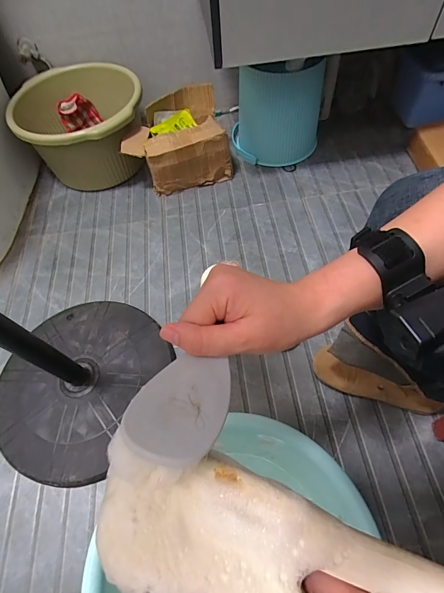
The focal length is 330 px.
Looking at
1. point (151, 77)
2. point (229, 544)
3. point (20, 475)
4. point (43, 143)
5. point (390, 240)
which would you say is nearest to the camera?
point (229, 544)

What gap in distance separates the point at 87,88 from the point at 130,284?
2.171ft

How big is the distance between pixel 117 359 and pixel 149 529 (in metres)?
0.565

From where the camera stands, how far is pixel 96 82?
3.279 feet

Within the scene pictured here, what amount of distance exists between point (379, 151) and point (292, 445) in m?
0.935

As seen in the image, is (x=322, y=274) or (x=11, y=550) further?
(x=11, y=550)

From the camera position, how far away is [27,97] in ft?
3.001

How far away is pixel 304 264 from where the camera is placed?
0.829 metres

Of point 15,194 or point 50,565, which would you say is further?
point 15,194

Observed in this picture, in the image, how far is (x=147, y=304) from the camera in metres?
0.799

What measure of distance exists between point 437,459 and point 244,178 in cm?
83.4

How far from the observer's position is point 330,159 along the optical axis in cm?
102.5

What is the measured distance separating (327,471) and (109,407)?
41.1 cm

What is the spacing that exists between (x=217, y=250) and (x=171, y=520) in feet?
2.447

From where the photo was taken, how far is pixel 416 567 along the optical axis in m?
0.163

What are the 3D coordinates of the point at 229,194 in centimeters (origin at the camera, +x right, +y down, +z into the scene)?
(2.2, -30.1, 97.6)

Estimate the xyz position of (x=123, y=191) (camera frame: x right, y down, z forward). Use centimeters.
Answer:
(-30.1, -32.0, 100.4)

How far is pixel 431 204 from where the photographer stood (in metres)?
0.254

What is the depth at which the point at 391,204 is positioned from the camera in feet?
1.116

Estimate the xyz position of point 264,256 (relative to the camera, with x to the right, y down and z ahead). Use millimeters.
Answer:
(111, -104, 856)

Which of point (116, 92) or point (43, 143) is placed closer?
point (43, 143)

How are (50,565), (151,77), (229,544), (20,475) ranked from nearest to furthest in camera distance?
(229,544) → (50,565) → (20,475) → (151,77)

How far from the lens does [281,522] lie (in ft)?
0.532
